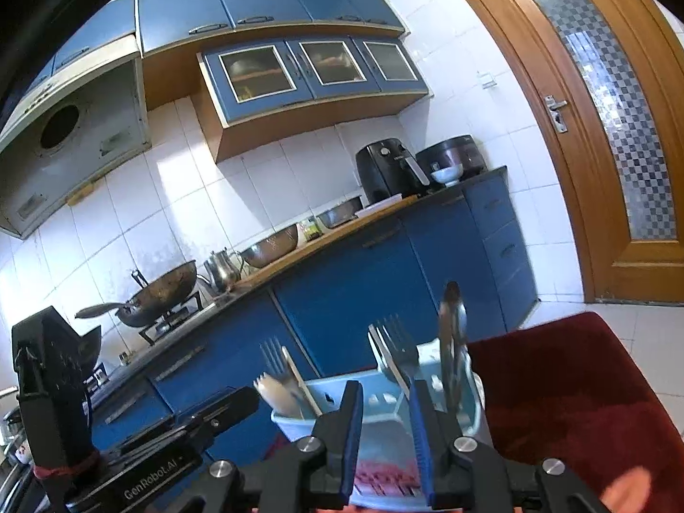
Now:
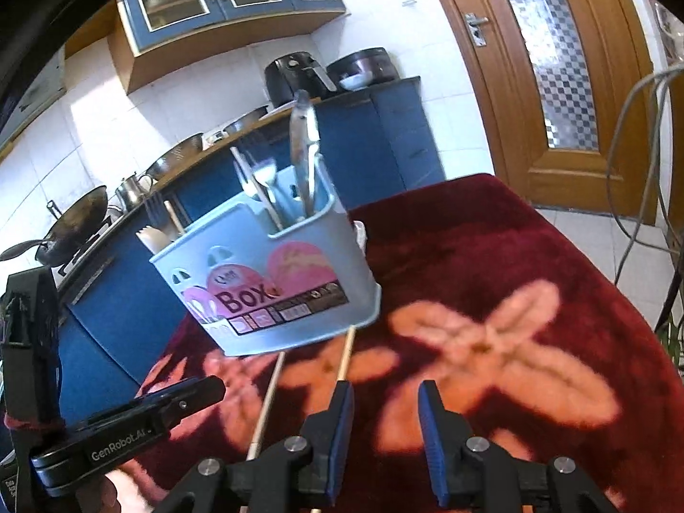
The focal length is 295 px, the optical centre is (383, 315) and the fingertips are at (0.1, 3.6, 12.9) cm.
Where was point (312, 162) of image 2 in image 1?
[460, 360]
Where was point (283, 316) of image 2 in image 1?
[412, 492]
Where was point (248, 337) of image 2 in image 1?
[371, 497]
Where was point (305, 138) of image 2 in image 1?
[453, 333]
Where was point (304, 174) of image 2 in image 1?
[450, 371]
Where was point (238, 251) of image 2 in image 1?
[385, 456]
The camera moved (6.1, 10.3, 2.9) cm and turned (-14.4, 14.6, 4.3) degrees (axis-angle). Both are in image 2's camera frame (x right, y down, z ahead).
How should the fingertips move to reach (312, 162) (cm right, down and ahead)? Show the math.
Match in image 1: (460, 360)
Lens distortion: too large to triangulate
Depth by eye ≈ 21.3 cm
Right of the camera ≈ -5.9 cm
Down from the camera ≈ -12.5 cm
Offset = (right, down, depth) − fingertips = (-5.9, -12.5, 21.3) − (0.1, 3.6, 12.9) = (-6.0, -16.1, 8.4) cm
Between the fingers? no
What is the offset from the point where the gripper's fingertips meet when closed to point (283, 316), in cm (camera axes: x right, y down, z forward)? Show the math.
Match in image 1: (412, 492)
Lens distortion: too large to triangulate
Depth by eye ≈ 25.2 cm
Right of the camera ≈ -9.0 cm
Down from the camera ≈ 0.1 cm
Offset = (right, down, depth) − fingertips = (-9.0, 0.1, 25.2) − (0.1, 3.6, 12.9) = (-9.1, -3.5, 12.3) cm
Between the fingers? no
